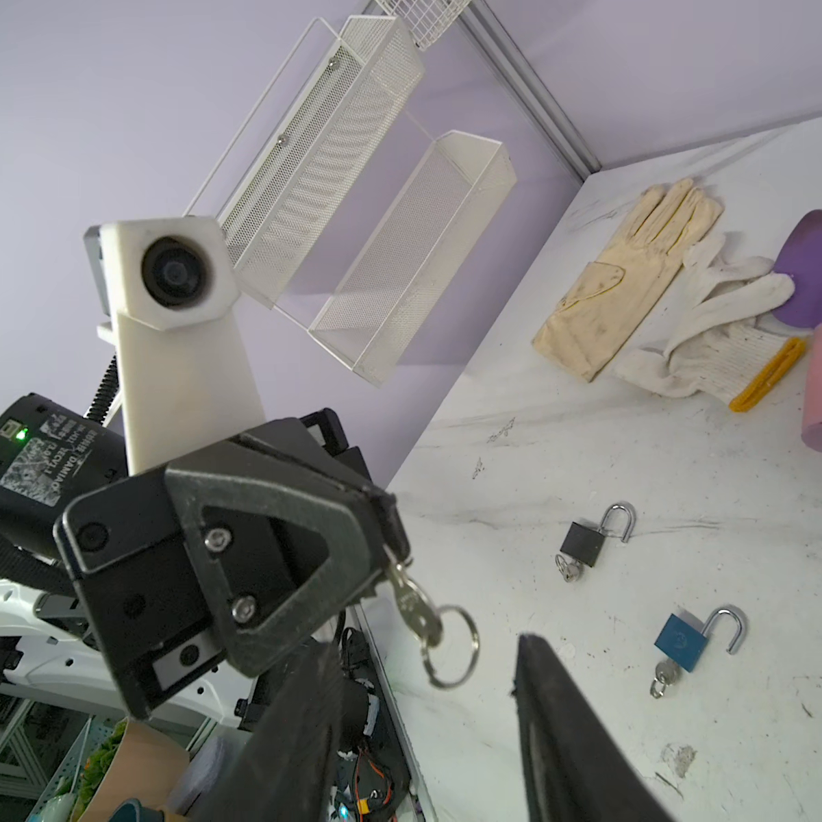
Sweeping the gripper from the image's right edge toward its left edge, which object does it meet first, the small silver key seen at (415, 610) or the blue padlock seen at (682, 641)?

The blue padlock

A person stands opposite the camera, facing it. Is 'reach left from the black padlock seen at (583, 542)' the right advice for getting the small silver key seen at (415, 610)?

No

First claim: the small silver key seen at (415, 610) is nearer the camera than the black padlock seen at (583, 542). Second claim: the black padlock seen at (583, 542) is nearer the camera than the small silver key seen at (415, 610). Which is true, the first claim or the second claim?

The first claim

